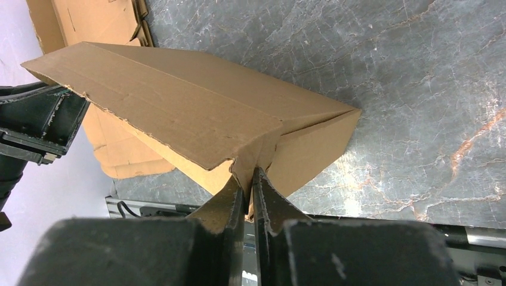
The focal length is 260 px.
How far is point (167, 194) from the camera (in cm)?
56.9
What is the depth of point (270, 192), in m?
0.104
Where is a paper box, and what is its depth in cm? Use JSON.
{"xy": [225, 119], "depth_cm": 14.0}
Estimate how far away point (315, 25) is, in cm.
30.2
